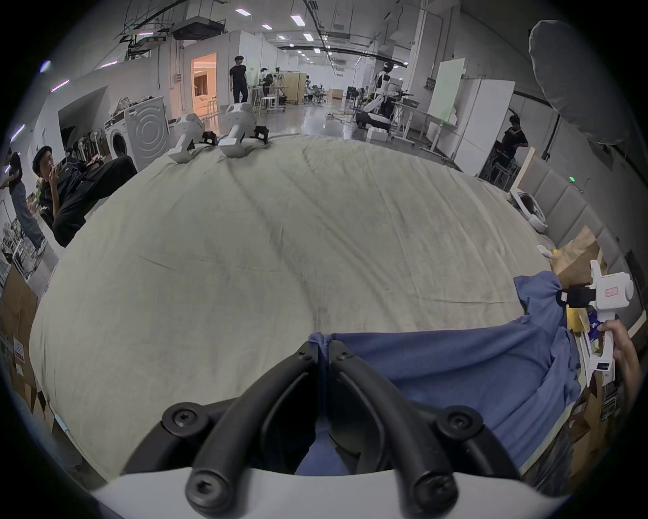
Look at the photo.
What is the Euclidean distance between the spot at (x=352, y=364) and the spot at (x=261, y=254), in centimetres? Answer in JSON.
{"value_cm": 22.3}

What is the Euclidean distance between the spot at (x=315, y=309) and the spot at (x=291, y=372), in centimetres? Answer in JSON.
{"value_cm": 15.0}

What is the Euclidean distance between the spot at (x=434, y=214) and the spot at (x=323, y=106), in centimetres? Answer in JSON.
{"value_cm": 643.9}

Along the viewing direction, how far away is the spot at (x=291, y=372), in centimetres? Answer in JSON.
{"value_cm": 7.5}

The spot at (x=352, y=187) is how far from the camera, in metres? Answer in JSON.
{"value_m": 0.433}

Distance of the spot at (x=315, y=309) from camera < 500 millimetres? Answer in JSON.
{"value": true}

